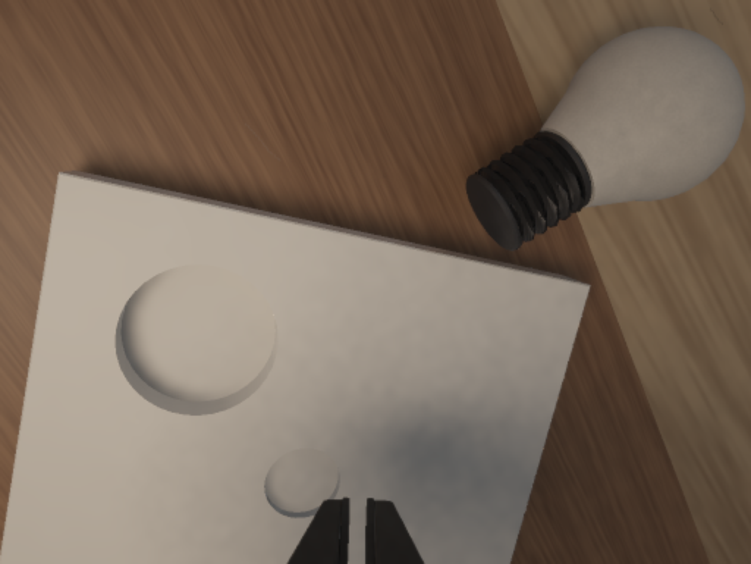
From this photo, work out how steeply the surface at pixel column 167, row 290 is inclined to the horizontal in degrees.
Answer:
0 degrees
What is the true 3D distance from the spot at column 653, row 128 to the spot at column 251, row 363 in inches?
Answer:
5.1in
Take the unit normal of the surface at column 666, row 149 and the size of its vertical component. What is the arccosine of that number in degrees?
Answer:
33 degrees
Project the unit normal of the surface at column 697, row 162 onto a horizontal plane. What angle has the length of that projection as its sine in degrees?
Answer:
32 degrees
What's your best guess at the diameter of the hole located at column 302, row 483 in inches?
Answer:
0.9in
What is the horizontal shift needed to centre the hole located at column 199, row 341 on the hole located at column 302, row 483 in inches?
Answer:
2.1in
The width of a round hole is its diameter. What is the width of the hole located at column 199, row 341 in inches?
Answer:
1.7in
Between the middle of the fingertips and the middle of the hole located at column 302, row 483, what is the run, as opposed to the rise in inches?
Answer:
0.8in
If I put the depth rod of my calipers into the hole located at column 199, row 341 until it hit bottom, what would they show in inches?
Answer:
0.4in
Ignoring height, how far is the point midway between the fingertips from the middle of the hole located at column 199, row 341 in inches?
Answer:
1.8in
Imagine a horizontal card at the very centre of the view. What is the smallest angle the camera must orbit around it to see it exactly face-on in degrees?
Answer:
18 degrees
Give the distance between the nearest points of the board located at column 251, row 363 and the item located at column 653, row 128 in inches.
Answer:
0.3in
